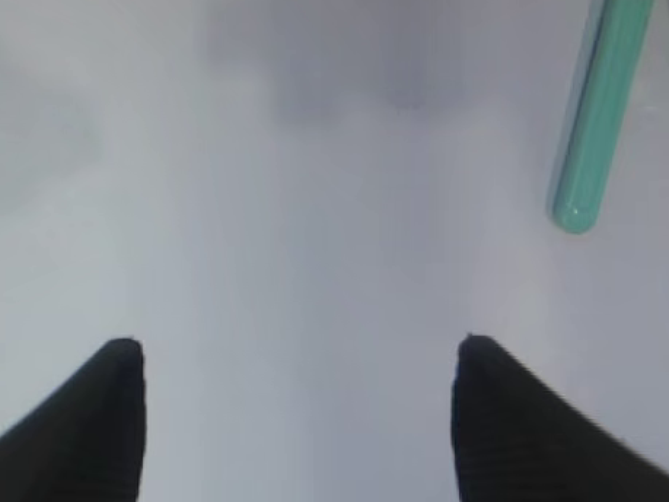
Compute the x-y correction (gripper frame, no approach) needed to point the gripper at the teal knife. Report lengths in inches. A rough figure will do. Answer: Right 5 inches, up 1 inch.
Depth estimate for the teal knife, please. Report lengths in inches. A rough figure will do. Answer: 11 inches.
